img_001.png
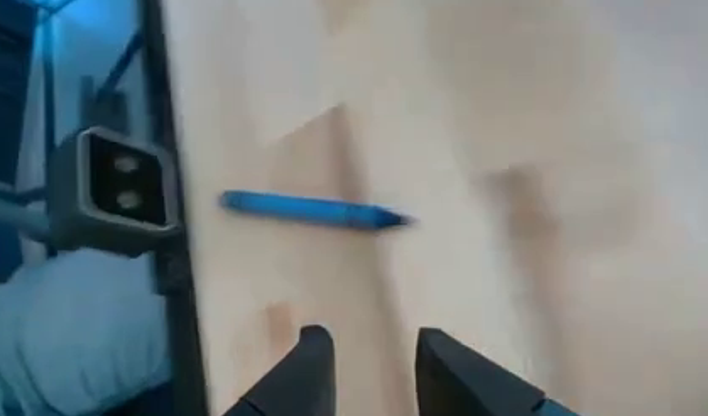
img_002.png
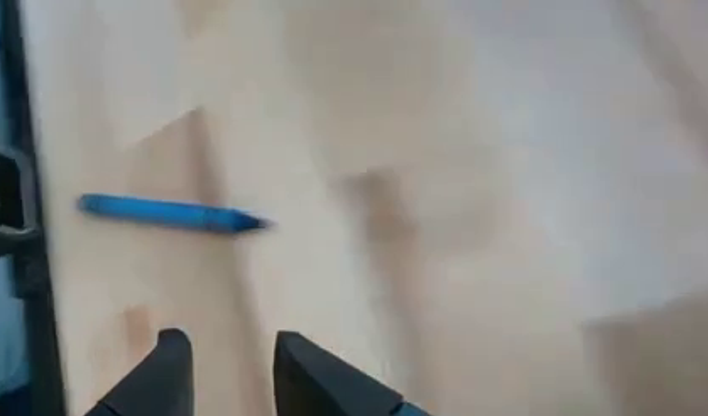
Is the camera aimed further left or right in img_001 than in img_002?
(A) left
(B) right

(A) left

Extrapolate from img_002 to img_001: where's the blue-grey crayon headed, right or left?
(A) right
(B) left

(A) right

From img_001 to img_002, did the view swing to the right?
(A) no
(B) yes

(B) yes

